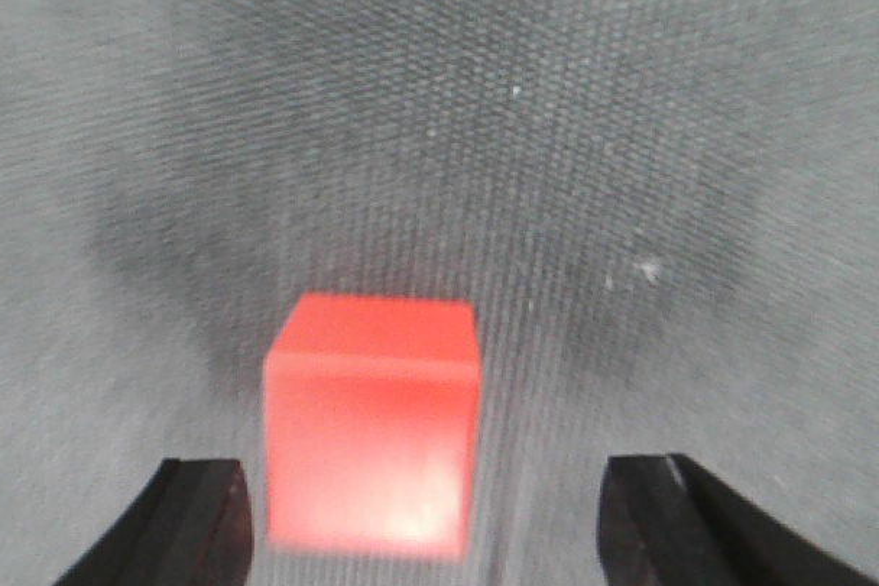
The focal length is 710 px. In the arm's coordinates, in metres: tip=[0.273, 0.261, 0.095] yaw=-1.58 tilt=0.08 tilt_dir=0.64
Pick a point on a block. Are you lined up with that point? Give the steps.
Block: pixel (370, 429)
Spot straight below the gripper: (416, 489)
Offset right in the image ≈ -0.006 m
Offset up in the image ≈ 0.016 m
Image right, in the arm's axes = (cos(yaw), sin(yaw)) = (cos(-1.58), sin(-1.58)) = (-0.009, -1.000)
Image up, in the arm's axes = (-sin(yaw), cos(yaw)) = (1.000, -0.009)
Move = offset right × image right + offset up × image up = -0.006 × (-0.009, -1.000) + 0.016 × (1.000, -0.009) = (0.016, 0.006) m
New position = tip + move = (0.273, 0.261) + (0.016, 0.006) = (0.289, 0.267) m
Distance to move = √(0.016² + 0.006²) = 0.017 m
Lined up (within 0.02 m)? 0.017 < 0.02, so yes
